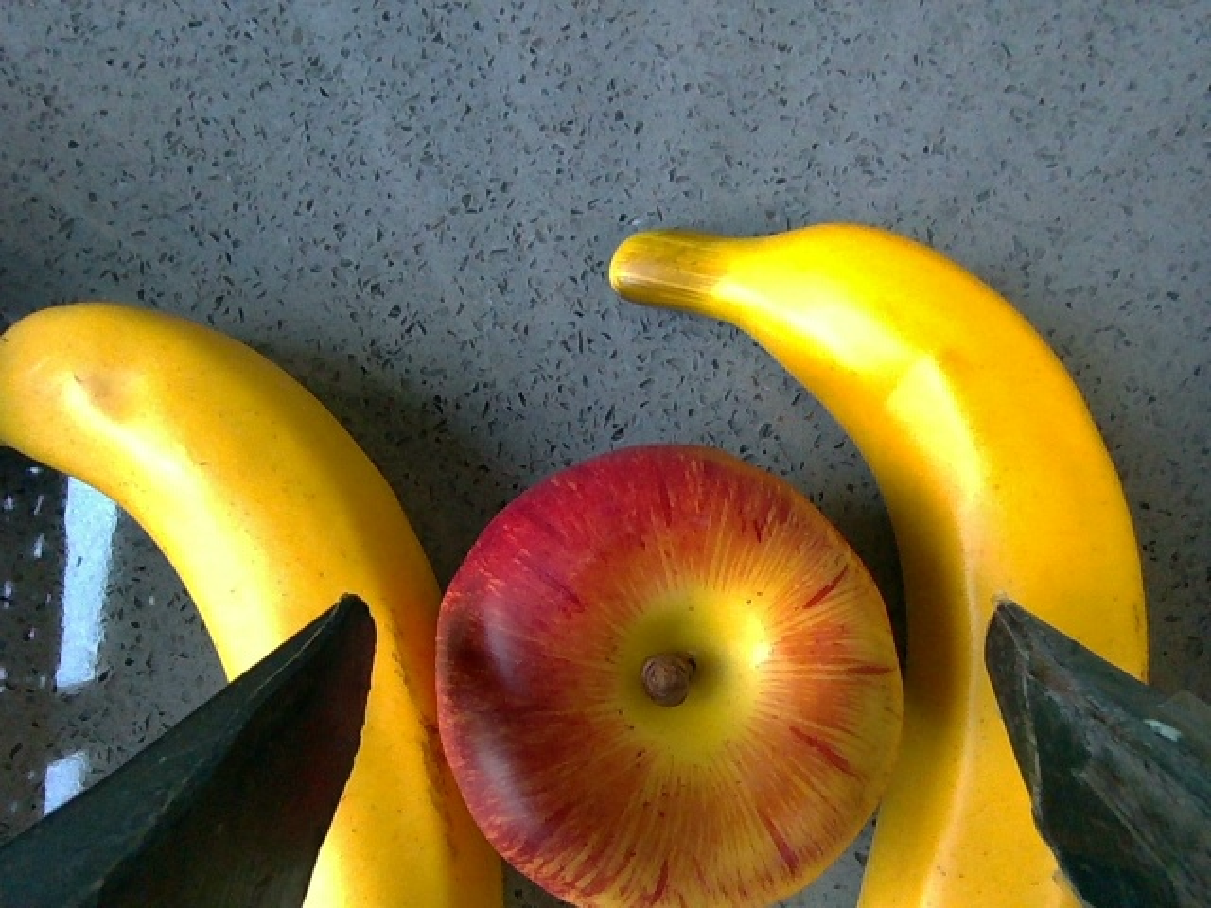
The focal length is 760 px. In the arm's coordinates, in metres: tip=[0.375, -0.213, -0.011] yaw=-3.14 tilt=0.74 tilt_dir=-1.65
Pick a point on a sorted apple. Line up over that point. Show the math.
Sorted apple: at (670, 672)
Spot straight below the gripper: (668, 622)
Offset right in the picture ≈ 0.000 m
Offset up in the picture ≈ -0.006 m
Picture right, in the arm's axes = (cos(yaw), sin(yaw)) = (cos(-3.14), sin(-3.14)) = (-1.000, -0.002)
Picture up, in the arm's axes = (-sin(yaw), cos(yaw)) = (0.002, -1.000)
Move = offset right * picture right + offset up * picture up = 0.000 * (-1.000, -0.002) + (-0.006) * (0.002, -1.000) = (0.000, 0.006) m
Target = tip + move = (0.375, -0.213) + (0.000, 0.006) = (0.375, -0.207) m
Length of the move = sqrt(0.000^2 + 0.006^2) = 0.006 m
Lined up before moving (within 0.02 m)? 0.006 < 0.02, so yes
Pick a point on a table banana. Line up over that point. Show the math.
Table banana: at (973, 430)
Spot straight below the gripper: (668, 622)
Offset right in the picture ≈ 0.060 m
Offset up in the picture ≈ 0.036 m
Picture right, in the arm's axes = (cos(yaw), sin(yaw)) = (cos(-3.14), sin(-3.14)) = (-1.000, -0.002)
Picture up, in the arm's axes = (-sin(yaw), cos(yaw)) = (0.002, -1.000)
Move = offset right * picture right + offset up * picture up = 0.060 * (-1.000, -0.002) + 0.036 * (0.002, -1.000) = (-0.060, -0.036) m
Target = tip + move = (0.375, -0.213) + (-0.060, -0.036) = (0.315, -0.249) m
Length of the move = sqrt((-0.060)^2 + (-0.036)^2) = 0.070 m
Lined up before moving (within 0.02 m)? 0.070 >= 0.02, so no
